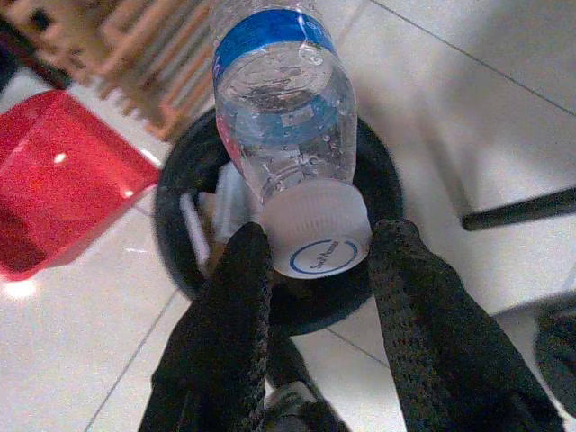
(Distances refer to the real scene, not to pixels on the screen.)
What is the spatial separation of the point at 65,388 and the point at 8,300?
0.169 m

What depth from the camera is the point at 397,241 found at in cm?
8.5

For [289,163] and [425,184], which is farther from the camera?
[425,184]

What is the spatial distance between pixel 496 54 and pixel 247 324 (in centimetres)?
76.2

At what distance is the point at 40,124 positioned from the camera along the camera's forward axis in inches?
23.39

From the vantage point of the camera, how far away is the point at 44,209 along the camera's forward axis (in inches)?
23.83

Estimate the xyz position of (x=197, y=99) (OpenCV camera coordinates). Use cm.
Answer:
(-15.5, -19.1, 60.4)

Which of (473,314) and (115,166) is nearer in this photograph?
(473,314)

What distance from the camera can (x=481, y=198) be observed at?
0.623 meters

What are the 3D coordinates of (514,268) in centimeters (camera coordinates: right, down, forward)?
(37.3, 8.9, 61.1)

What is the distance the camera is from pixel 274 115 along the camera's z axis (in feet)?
0.392

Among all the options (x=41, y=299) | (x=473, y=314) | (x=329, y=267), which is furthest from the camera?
(x=41, y=299)

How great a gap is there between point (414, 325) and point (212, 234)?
40.1 centimetres

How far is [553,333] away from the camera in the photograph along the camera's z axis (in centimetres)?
28.0

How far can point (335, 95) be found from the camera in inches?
4.83

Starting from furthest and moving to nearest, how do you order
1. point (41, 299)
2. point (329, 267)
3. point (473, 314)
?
point (41, 299) > point (329, 267) > point (473, 314)

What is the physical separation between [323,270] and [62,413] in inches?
26.40

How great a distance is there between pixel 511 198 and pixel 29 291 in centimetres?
81.8

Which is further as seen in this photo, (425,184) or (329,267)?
(425,184)

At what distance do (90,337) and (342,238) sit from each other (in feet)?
2.070

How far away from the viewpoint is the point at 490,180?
62.8cm

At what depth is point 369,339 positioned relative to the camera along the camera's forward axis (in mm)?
589

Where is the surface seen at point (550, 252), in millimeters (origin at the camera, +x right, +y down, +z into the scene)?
(438, 63, 617)
